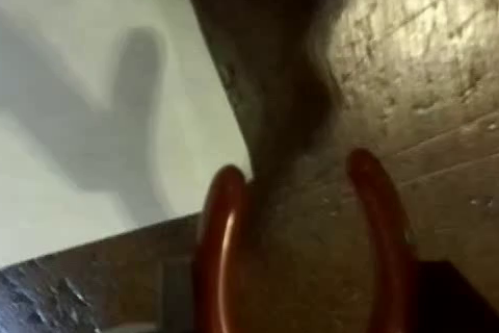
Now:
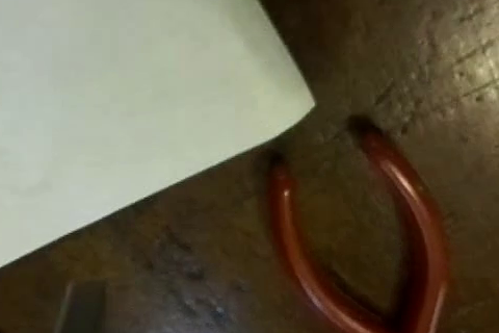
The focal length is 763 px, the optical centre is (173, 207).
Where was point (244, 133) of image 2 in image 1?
[171, 202]
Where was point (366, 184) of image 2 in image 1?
[284, 259]
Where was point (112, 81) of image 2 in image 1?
[31, 133]
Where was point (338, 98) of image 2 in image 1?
[275, 175]
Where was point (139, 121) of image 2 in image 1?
[55, 177]
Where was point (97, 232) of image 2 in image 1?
out of view
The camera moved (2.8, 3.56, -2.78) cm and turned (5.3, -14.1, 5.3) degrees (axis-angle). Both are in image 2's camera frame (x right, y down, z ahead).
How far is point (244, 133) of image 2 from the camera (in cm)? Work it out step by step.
In image 1: (171, 202)
Lens distortion: small
Corrected for the turn = (171, 202) rotated by (-5.3, 14.1, -5.3) degrees = (366, 265)
Shift in y = 265 − 133 = 132 px
Pixels from centre = 265 − 207 = 58 px
Depth = (focal length × move down − pixels from centre × move ahead) ÷ shift = (763 × 3.56 − 58 × (-2.78)) ÷ 132 = (2716.28 − (-161.24)) ÷ 132 = 2877.52 ÷ 132 = 21.8 cm
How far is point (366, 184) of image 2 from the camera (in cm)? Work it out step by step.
In image 1: (284, 259)
Lens distortion: small
Corrected for the turn = (284, 259) rotated by (-5.3, 14.1, -5.3) degrees = (498, 317)
Shift in y = 317 − 184 = 133 px
Pixels from centre = 317 − 207 = 110 px
Depth = (focal length × move down − pixels from centre × move ahead) ÷ shift = (763 × 3.56 − 110 × (-2.78)) ÷ 133 = (2716.28 − (-305.8)) ÷ 133 = 3022.08 ÷ 133 = 22.7 cm
